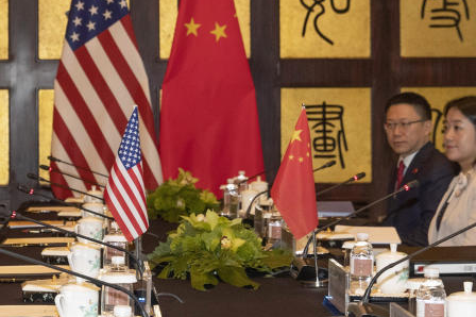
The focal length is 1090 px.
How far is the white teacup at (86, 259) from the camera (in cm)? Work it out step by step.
Edge pixels: (86, 242), (87, 276)
Physical size ≈ 9.3 cm
Apparent size = √((87 - 86)² + (276 - 242)²) = 34 px
Distance = focal length · physical size / apparent size = 1090 · 9.3 / 34 = 298.1 cm
